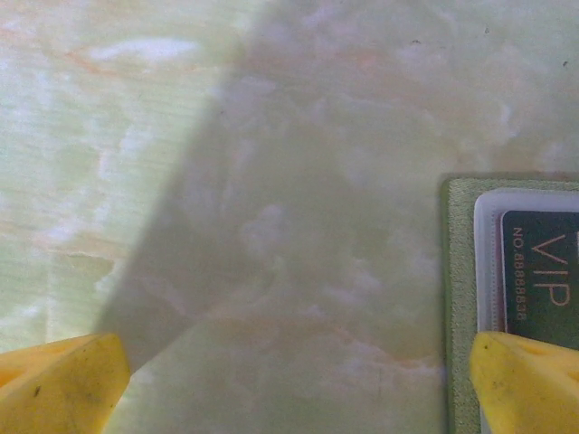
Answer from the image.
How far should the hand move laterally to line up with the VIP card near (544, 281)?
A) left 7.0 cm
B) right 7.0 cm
B
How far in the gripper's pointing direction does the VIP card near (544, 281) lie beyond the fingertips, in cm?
1.0 cm
